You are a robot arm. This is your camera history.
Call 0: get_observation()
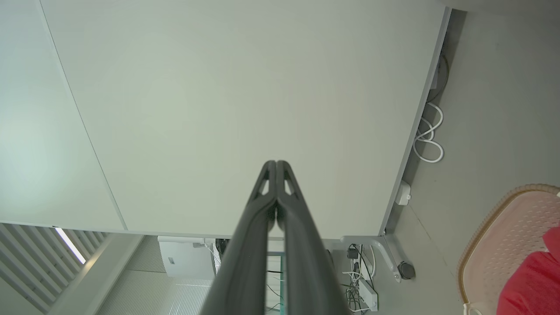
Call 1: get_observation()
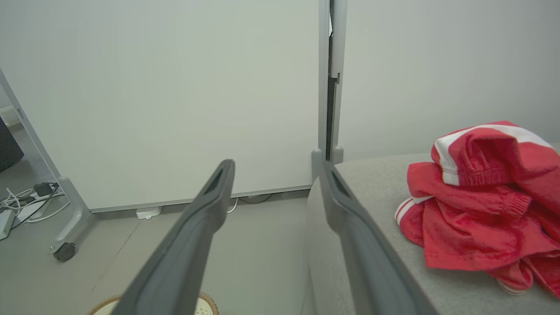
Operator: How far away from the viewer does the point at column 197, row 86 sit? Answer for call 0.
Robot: I'd estimate 67.1 cm.
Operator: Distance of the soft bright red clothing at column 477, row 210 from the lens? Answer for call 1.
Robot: About 21.6 cm from the camera.
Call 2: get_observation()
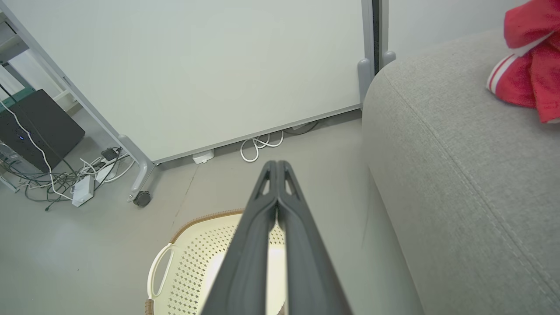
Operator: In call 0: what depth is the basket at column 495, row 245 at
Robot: The camera is 37.5 cm from the basket at column 495, row 245.
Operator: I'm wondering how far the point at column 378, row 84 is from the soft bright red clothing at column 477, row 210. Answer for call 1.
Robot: Around 56.8 cm.
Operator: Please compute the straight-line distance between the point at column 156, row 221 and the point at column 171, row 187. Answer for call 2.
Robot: 16.1 cm
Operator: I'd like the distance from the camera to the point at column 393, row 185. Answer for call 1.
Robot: Approximately 38.6 cm.
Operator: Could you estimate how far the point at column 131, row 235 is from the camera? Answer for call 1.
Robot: Its depth is about 81.5 cm.
